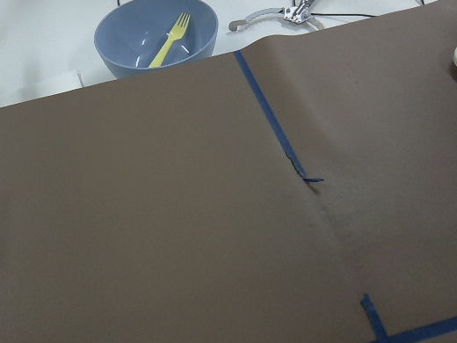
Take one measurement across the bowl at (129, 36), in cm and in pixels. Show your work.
Physical size ≈ 19.4 cm
Edge pixels: (96, 47), (216, 17)
Size in the image = √((216 - 96)² + (47 - 17)²) = 124 px
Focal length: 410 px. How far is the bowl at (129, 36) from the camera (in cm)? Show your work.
Distance = focal length · physical size / size in the image = 410 · 19.4 / 124 = 64.1 cm
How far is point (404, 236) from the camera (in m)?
0.382
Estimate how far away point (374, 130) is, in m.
0.460
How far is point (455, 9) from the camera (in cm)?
56.9
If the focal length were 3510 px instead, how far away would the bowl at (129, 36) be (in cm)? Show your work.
Distance = focal length · physical size / size in the image = 3510 · 19.4 / 124 = 549.1 cm
